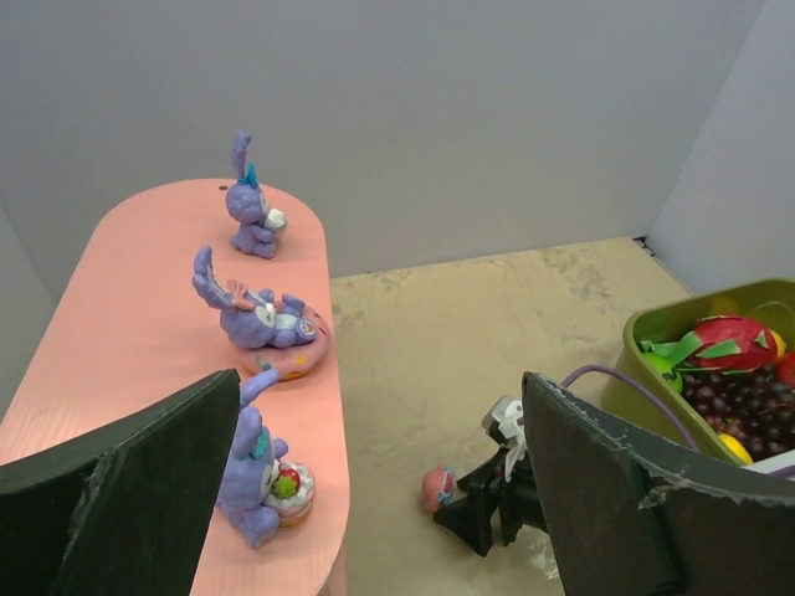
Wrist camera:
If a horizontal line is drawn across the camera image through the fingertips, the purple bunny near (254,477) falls below it.
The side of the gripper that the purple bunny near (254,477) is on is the left.
